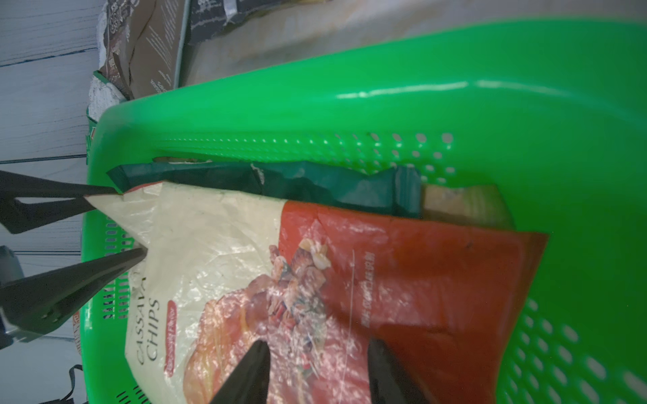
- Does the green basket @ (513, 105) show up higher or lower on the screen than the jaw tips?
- higher
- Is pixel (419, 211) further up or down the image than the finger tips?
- up
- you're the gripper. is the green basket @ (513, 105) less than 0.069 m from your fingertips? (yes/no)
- no
